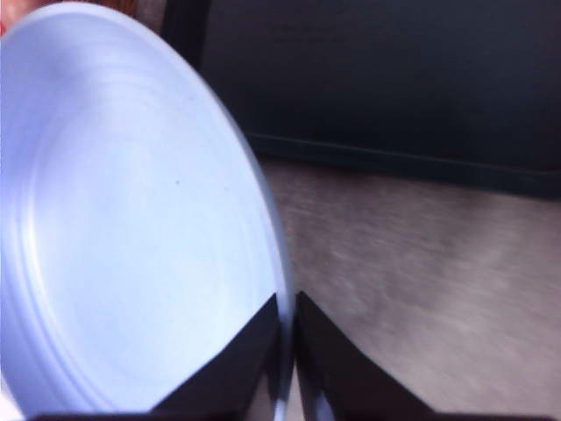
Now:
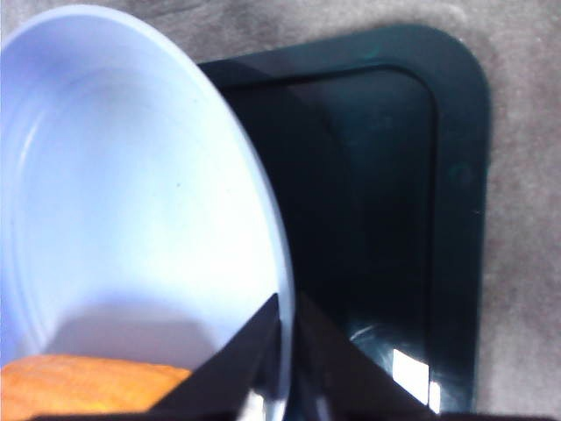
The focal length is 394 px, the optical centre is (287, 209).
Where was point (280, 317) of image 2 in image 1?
on the gripper
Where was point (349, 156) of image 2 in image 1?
out of view
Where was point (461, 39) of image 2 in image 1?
out of view
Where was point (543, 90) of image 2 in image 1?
out of view
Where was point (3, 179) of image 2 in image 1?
out of view
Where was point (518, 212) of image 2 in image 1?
out of view
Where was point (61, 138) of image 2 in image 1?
out of view
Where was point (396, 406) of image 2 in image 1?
on the gripper
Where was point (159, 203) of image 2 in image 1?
out of view
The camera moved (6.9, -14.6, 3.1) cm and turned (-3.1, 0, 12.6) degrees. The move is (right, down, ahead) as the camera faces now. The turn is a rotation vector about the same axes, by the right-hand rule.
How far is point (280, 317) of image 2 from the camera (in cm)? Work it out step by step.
Same point in image 1: it moves with the camera, so can't triangulate
Depth ≈ 10.3 cm
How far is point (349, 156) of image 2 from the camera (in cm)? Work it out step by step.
Same point in image 1: out of view, so can't triangulate
Depth ≈ 12.4 cm
